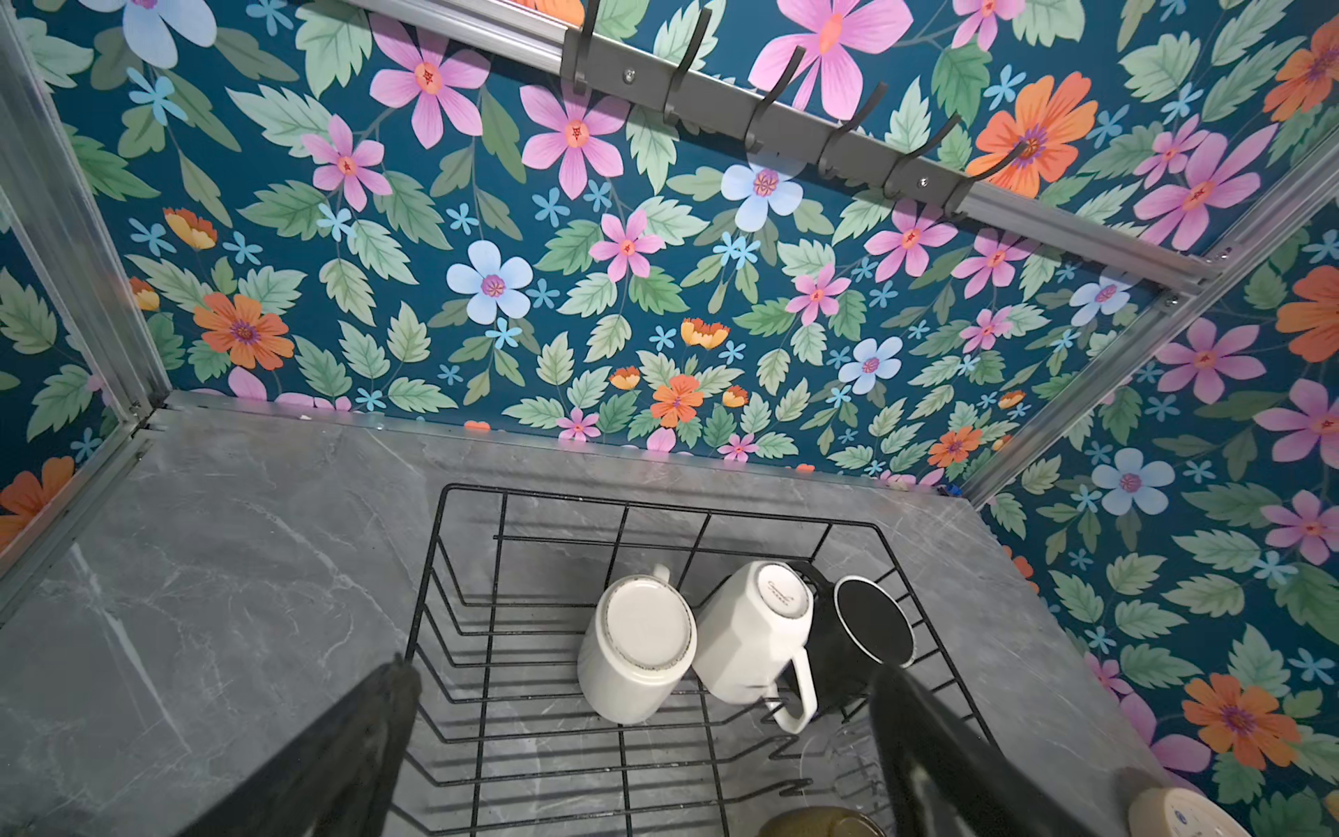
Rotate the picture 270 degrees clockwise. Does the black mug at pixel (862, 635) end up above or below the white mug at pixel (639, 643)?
above
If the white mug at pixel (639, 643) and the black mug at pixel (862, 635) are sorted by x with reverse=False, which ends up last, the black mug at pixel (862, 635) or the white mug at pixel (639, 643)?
the black mug
